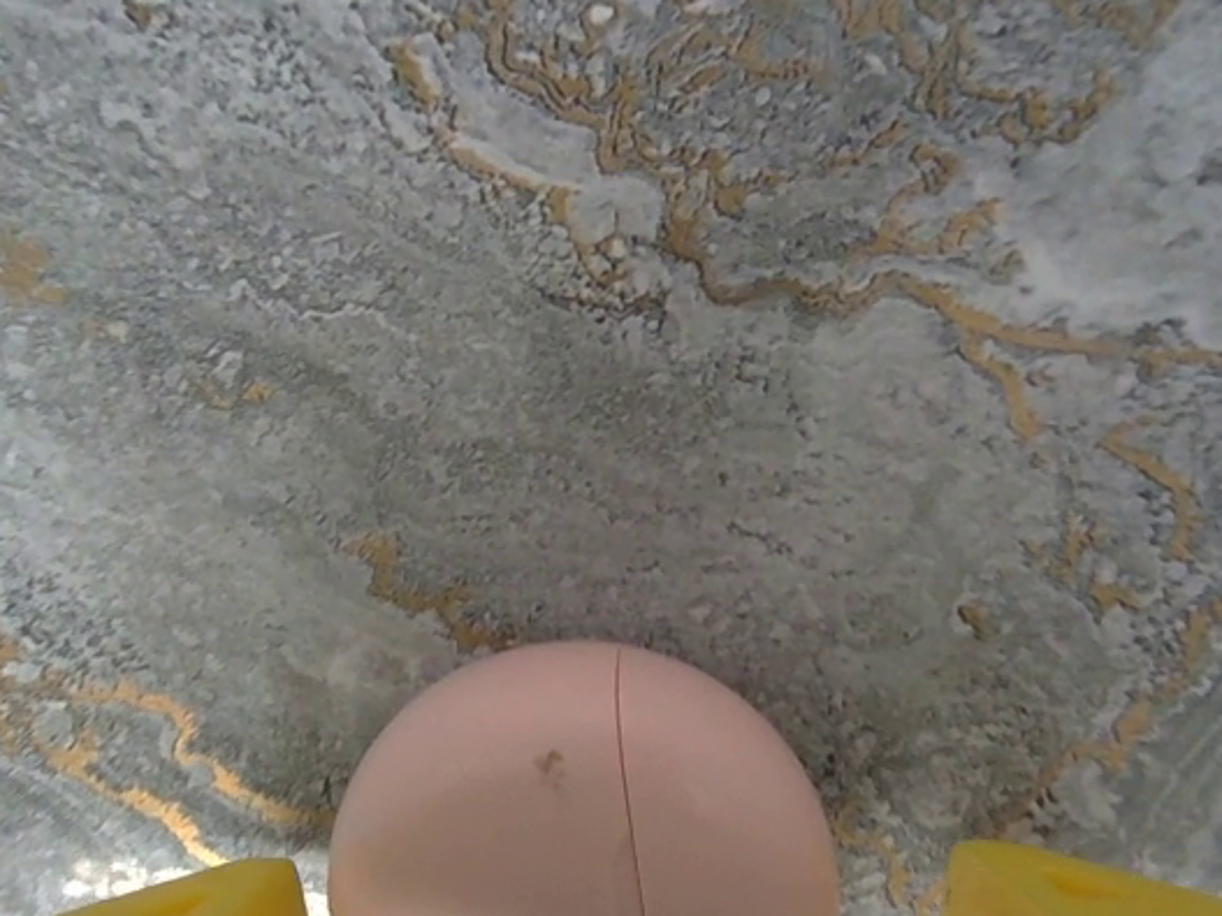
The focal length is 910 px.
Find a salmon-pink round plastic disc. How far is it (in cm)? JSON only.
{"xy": [580, 889], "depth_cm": 8.0}
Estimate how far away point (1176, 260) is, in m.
0.084
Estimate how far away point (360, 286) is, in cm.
8.9
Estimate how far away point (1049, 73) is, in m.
0.081
